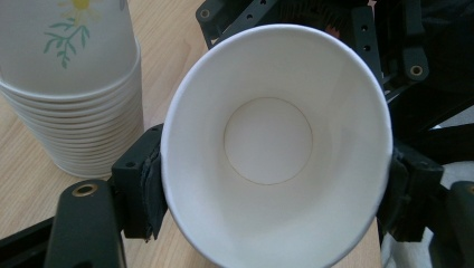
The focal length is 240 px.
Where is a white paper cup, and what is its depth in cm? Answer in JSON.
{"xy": [277, 139], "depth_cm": 13.4}
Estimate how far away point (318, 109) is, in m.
0.108
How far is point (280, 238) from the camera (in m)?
0.089
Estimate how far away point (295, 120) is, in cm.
13.0
